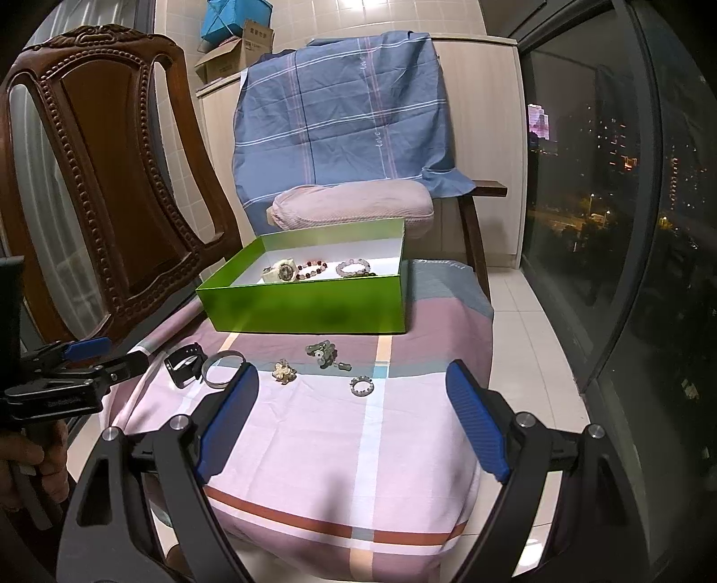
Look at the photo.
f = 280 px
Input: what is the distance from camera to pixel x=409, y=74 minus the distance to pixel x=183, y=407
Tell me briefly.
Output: by 0.586 meters
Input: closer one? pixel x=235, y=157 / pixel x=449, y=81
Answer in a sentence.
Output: Pixel x=449, y=81 is in front.
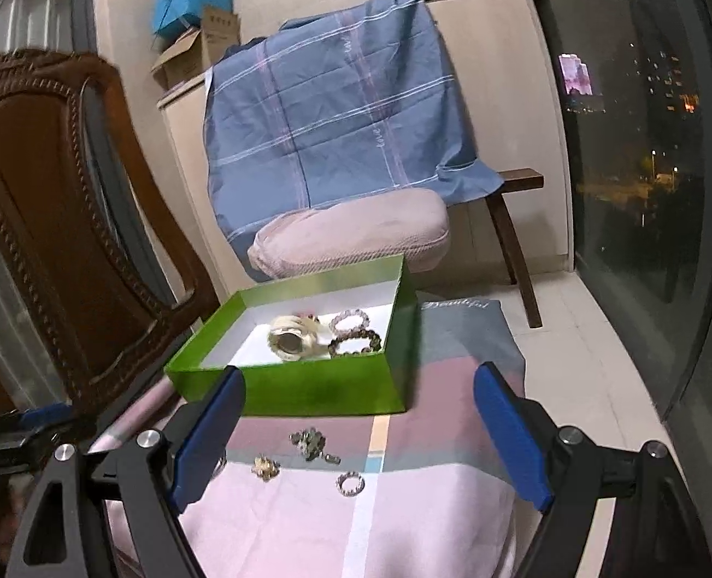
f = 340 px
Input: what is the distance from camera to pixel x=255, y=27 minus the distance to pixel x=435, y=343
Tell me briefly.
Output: by 0.879 meters
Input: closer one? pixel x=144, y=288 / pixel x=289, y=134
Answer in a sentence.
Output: Pixel x=144, y=288 is in front.
